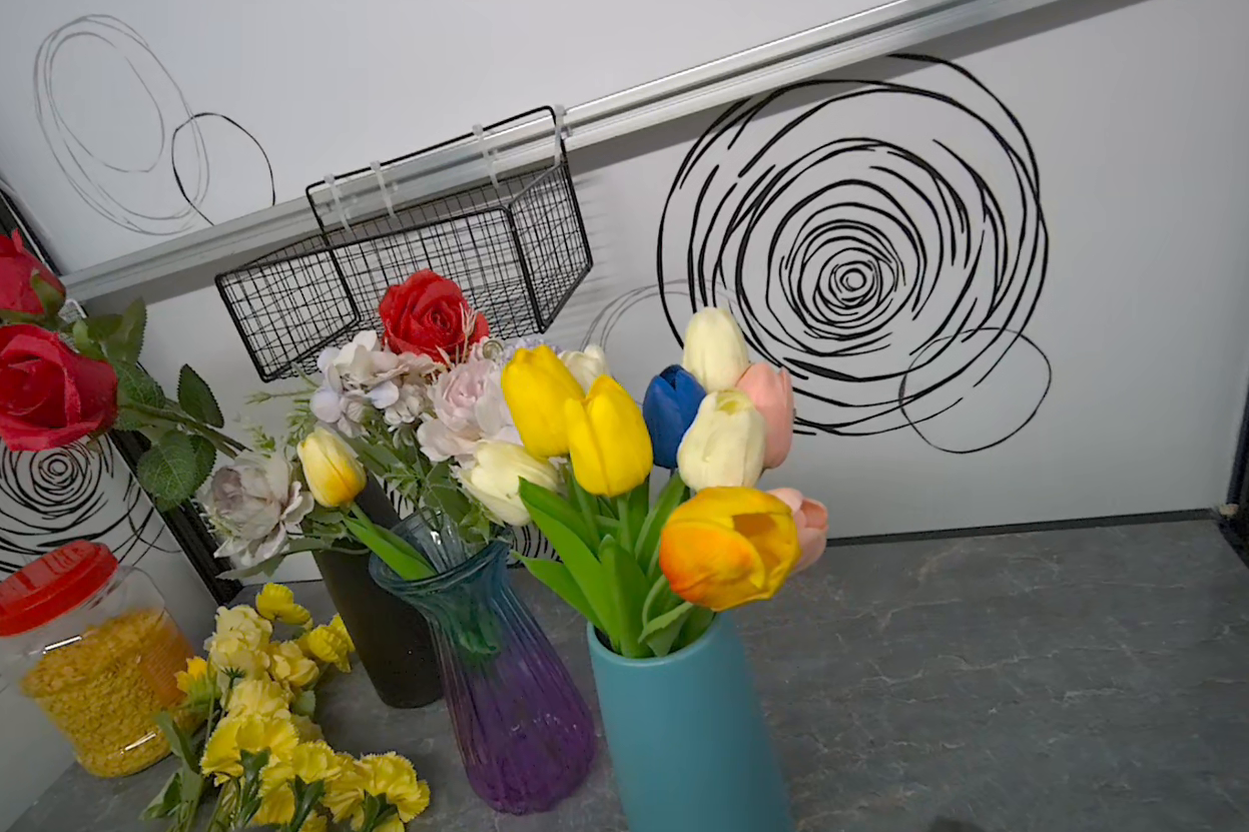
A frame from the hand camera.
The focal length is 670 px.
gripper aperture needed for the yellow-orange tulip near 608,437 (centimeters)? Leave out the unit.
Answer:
3.1
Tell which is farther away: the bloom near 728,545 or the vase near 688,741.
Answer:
vase
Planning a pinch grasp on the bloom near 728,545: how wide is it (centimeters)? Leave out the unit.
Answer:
3.8
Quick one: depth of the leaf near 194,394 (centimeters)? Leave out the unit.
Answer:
45.0
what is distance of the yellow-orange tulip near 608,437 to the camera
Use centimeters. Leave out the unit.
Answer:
26.1
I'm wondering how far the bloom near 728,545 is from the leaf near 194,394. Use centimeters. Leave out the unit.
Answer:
41.9
